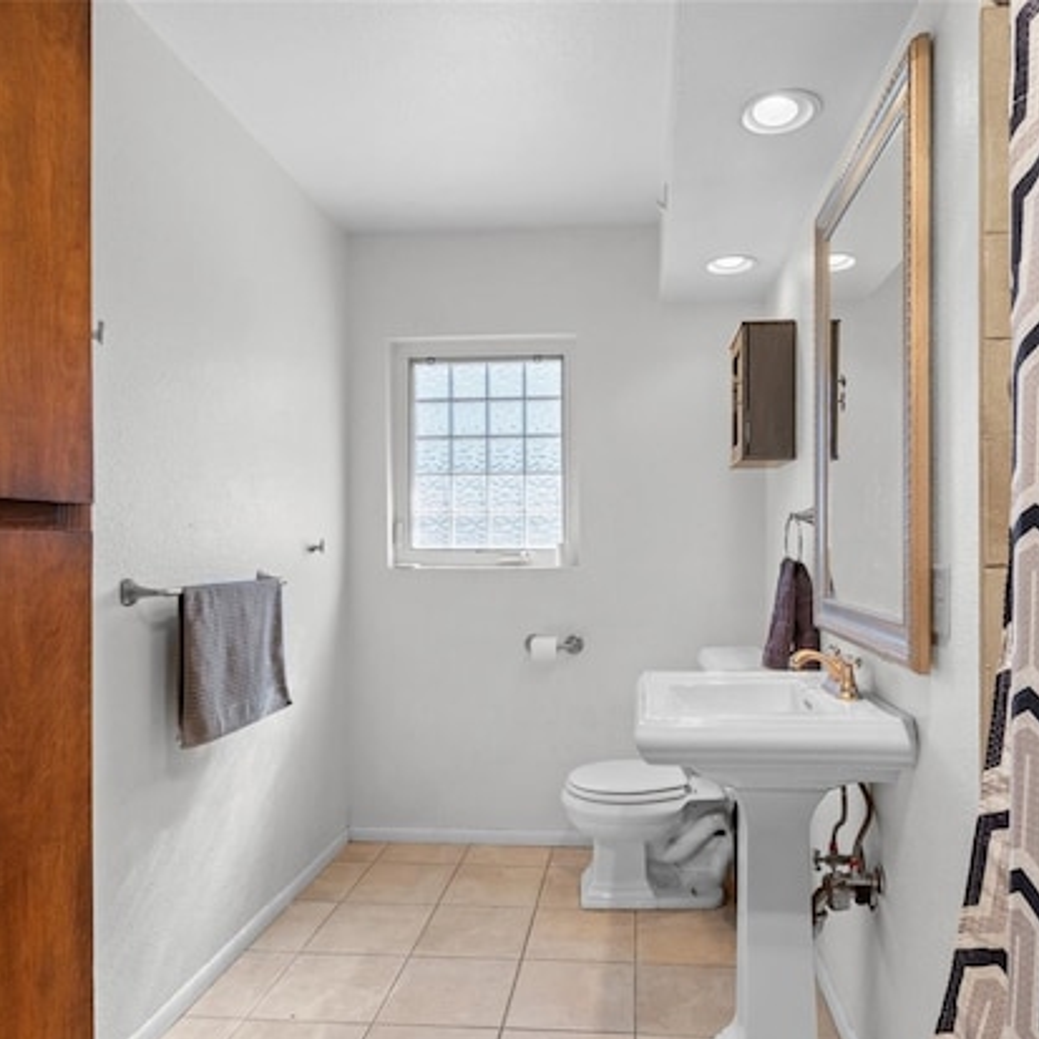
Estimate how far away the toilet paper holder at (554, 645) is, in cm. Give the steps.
Opposite edges: (523, 646), (585, 645)
Real span ≈ 24.4 cm
Span in pixels = √((585 − 523)² + (646 − 645)²) = 62 px
Focal length ≈ 850 px
Depth = focal length × real span ÷ span in pixels = 850 × 24.4 ÷ 62 = 334.5 cm
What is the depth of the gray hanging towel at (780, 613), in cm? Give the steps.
Opposite edges: (796, 560), (774, 669)
Real span ≈ 32.6 cm
Span in pixels = √((796 − 774)² + (669 − 560)²) = 111 px
Depth = focal length × real span ÷ span in pixels = 850 × 32.6 ÷ 111 = 249.6 cm
